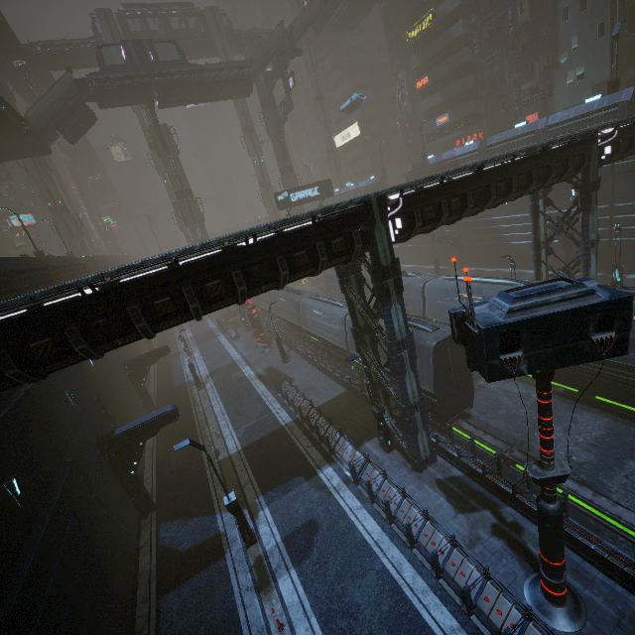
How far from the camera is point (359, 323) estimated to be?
1455cm

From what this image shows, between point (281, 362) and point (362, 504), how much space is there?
17.0 meters

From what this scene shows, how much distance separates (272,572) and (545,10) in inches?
2328

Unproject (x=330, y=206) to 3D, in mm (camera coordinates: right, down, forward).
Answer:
(359, -2967, 8516)

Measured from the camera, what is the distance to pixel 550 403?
6863mm

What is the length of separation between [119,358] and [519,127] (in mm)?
41795

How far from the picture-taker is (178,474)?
61.4 feet

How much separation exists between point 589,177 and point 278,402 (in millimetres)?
22472

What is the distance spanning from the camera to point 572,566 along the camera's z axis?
32.2 ft

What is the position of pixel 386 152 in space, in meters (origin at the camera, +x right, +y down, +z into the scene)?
(14.55, -34.86, 67.00)

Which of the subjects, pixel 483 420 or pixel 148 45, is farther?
pixel 148 45

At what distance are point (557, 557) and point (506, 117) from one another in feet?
165

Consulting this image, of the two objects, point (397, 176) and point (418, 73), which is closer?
point (418, 73)

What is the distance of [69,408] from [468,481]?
58.1 ft

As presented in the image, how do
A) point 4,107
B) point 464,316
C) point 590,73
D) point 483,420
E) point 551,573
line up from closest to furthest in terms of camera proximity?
point 464,316 < point 551,573 < point 483,420 < point 4,107 < point 590,73

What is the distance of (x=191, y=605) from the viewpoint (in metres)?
11.7

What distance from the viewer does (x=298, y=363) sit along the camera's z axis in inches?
1110

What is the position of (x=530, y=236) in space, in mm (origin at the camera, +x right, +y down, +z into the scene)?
(21848, -8301, 32594)

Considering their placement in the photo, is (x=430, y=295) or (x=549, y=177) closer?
(x=549, y=177)

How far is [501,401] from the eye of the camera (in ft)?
61.3

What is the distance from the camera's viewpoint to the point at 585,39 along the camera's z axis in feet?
107

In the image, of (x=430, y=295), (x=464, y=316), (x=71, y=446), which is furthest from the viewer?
(x=430, y=295)

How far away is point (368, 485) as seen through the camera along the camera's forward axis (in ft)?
43.4
